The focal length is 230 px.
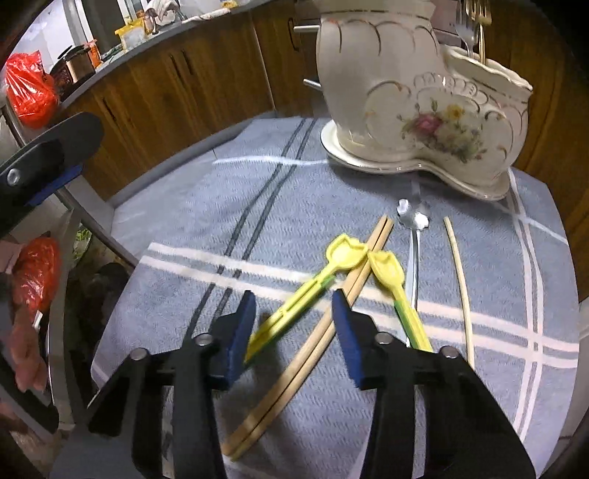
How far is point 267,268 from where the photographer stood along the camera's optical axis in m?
0.153

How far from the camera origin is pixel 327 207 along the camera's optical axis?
0.174m

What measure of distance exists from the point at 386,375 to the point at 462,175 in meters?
0.157

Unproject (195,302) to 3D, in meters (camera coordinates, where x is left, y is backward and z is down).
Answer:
(0.068, -0.146, 0.043)

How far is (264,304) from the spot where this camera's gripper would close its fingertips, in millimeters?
21

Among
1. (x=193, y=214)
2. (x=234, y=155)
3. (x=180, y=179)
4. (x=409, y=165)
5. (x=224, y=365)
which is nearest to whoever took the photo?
(x=224, y=365)

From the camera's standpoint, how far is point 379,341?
0.245 feet

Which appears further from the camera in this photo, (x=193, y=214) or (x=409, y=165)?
(x=193, y=214)

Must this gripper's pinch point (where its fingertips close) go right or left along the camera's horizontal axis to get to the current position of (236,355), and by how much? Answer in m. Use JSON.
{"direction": "left", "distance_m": 0.022}

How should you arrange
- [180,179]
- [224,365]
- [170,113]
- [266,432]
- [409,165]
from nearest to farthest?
[224,365]
[266,432]
[409,165]
[170,113]
[180,179]

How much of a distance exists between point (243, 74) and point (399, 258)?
1257mm

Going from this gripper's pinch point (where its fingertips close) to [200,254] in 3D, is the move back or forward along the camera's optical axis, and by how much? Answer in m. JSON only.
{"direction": "forward", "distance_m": 0.039}

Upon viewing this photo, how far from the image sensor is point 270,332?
123mm

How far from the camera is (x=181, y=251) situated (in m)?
0.173

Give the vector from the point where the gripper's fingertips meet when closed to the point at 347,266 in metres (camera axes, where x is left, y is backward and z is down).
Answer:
(-0.034, -0.010, -0.021)

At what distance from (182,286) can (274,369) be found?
3.60 inches

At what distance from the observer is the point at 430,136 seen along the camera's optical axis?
0.416 ft

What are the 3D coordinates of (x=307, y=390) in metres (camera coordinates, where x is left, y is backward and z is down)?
(-0.009, -0.106, 0.082)

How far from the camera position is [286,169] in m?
0.205

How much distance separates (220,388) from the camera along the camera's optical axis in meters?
0.063

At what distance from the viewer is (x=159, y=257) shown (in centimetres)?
17.3

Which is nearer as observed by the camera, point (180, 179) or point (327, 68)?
point (327, 68)

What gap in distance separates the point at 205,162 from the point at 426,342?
51.52 inches

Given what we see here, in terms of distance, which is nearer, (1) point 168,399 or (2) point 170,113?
(1) point 168,399

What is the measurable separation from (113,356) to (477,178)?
0.324 meters

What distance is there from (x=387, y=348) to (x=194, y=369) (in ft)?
0.220

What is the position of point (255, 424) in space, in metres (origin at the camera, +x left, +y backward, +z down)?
(0.021, -0.096, 0.103)
